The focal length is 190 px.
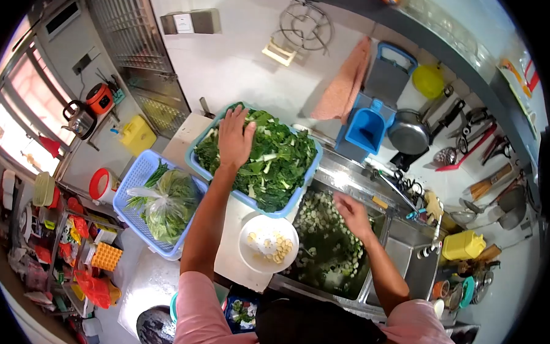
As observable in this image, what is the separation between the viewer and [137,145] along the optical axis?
5.060ft

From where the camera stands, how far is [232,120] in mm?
481

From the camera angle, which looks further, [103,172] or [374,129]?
[103,172]

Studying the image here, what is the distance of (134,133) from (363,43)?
2036 millimetres

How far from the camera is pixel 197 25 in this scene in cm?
44.7

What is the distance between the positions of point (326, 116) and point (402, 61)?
0.295 m

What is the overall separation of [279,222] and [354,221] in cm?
35.1

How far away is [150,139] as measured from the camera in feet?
5.523

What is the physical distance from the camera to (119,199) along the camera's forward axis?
2.144 ft

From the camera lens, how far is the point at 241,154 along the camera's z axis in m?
0.455

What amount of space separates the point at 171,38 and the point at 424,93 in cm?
92.2

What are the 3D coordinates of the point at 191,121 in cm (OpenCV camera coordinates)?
(-44.0, -27.0, 91.0)

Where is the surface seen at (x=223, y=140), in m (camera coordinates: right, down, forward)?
(-0.137, -0.085, 0.483)

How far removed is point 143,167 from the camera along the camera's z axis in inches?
29.42

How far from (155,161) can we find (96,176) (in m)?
1.286

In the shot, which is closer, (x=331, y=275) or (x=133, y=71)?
(x=331, y=275)

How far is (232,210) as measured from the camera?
0.780 m

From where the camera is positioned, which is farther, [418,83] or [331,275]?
[331,275]

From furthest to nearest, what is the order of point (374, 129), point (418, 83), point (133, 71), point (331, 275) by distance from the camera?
1. point (133, 71)
2. point (331, 275)
3. point (374, 129)
4. point (418, 83)

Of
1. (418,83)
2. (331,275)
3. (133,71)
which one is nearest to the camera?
(418,83)

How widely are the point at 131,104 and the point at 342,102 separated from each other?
196.9cm

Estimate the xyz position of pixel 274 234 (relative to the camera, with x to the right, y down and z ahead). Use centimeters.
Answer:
(0.0, 25.0, 72.7)

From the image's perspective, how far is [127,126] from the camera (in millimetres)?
1475
